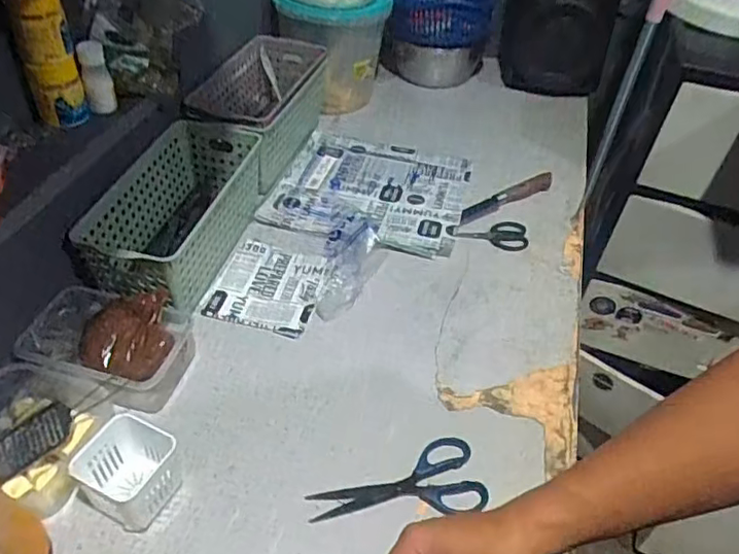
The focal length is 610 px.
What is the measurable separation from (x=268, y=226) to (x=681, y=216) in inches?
26.58

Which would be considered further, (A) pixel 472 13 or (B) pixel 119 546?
(A) pixel 472 13

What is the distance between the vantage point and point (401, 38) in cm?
115.4

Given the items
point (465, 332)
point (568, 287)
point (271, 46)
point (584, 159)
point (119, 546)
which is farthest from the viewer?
point (584, 159)

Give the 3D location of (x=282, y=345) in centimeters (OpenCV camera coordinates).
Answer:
(-10.6, 8.3, 73.6)

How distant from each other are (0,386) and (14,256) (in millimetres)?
139

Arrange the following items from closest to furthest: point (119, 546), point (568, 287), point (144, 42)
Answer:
point (119, 546)
point (144, 42)
point (568, 287)

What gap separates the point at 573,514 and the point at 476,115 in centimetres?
94.6

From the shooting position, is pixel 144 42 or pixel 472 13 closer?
pixel 144 42

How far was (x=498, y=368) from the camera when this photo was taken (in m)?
0.73

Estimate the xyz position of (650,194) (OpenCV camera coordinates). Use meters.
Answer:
(0.476, -0.140, 1.023)

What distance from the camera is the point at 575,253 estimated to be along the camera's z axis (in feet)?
2.93

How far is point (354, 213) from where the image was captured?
2.764 ft

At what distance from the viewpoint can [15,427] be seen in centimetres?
61.7

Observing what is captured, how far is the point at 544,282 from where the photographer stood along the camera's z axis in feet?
2.78

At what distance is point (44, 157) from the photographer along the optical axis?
62.2 centimetres

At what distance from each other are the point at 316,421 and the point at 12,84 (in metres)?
0.45

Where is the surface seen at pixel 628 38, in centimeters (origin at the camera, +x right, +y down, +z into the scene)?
(63.0, -58.0, 147.4)

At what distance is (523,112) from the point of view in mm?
1200

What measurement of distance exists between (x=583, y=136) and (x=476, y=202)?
37.9 cm

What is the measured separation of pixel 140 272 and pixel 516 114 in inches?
31.99

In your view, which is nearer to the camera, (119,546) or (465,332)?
(119,546)

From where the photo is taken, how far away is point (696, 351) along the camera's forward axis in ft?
3.95
